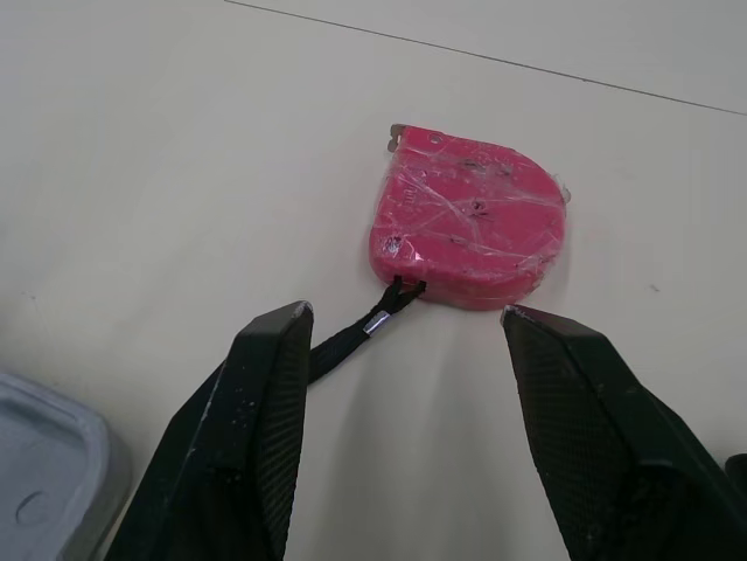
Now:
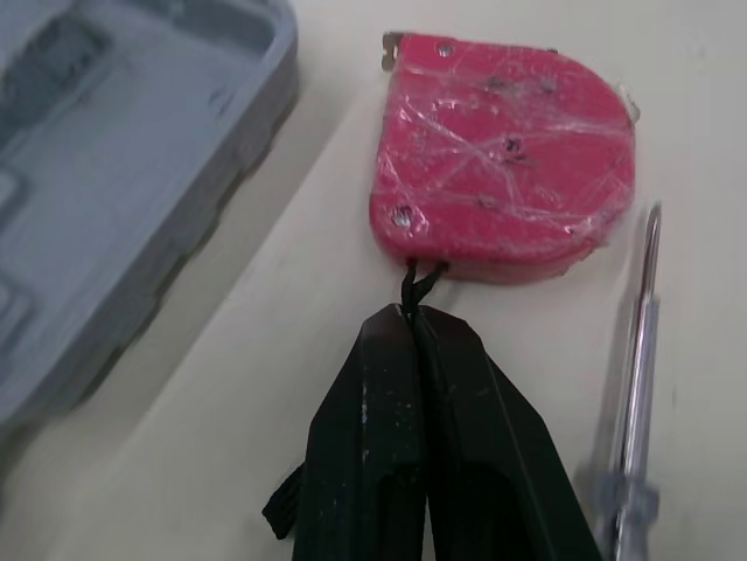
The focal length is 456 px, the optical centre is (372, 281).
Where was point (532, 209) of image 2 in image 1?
moved
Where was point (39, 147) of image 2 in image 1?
out of view
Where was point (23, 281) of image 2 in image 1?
out of view
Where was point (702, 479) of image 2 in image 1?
out of view
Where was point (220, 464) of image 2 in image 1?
out of view
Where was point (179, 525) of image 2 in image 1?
out of view
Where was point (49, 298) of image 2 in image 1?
out of view
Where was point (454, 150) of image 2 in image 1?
moved
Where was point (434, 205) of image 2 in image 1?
moved
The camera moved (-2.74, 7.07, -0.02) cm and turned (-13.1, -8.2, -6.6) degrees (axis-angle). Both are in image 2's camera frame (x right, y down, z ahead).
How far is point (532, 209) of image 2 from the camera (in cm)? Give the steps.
In image 1: it moved, so can't triangulate
Depth by eye ≈ 9.6 cm
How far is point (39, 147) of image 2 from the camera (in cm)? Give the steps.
In image 1: out of view, so can't triangulate
Depth by eye ≈ 11.6 cm
